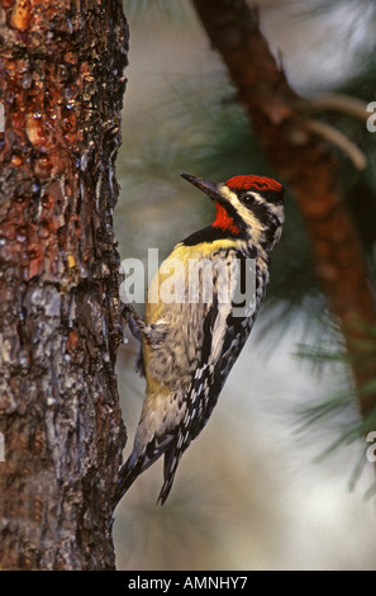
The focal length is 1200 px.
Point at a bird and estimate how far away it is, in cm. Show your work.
Pixel: (201, 318)
Edges: (118, 501), (252, 176)
Span in pixels = √((252 − 118)² + (501 − 176)²) = 352 px
Physical span ≈ 18.5 cm
Distance = focal length × physical span ÷ span in pixels = 1200 × 18.5 ÷ 352 = 63.1 cm
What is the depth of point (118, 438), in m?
0.514
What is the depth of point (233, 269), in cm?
62.8
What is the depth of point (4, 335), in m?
0.483
